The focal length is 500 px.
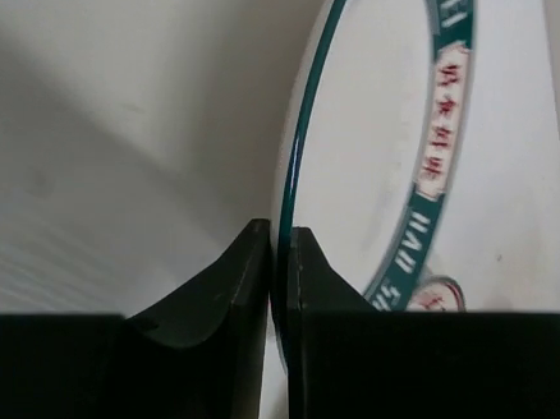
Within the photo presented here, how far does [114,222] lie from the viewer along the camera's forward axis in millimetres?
157

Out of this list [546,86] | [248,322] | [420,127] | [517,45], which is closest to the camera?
[248,322]

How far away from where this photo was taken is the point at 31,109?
12.8 centimetres

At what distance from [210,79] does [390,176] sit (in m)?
0.110

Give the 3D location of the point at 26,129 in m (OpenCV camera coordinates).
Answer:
(-0.065, -0.021, 0.129)

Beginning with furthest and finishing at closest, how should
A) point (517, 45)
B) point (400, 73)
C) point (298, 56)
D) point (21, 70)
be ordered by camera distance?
1. point (517, 45)
2. point (400, 73)
3. point (298, 56)
4. point (21, 70)

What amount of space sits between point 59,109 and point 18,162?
1.7 cm

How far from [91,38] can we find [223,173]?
0.067 metres

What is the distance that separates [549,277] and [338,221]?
23.28 inches

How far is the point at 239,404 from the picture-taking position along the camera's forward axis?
77 mm

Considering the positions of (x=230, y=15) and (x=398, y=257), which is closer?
(x=230, y=15)

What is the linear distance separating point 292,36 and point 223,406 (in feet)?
0.494

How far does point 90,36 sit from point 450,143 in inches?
7.64

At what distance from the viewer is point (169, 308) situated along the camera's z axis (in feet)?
0.277

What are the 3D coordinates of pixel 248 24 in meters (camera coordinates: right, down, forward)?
(-0.011, -0.063, 0.167)

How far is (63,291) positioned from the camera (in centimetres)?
15.3

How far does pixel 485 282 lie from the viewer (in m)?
0.469

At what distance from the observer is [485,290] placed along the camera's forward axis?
1.564ft

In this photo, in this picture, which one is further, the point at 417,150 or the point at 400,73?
the point at 417,150

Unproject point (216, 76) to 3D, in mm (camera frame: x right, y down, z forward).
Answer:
(-21, -45, 166)

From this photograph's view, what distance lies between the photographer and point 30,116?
0.422 feet

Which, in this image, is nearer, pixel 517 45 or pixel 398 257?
pixel 398 257

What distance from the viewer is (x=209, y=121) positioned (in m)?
0.170
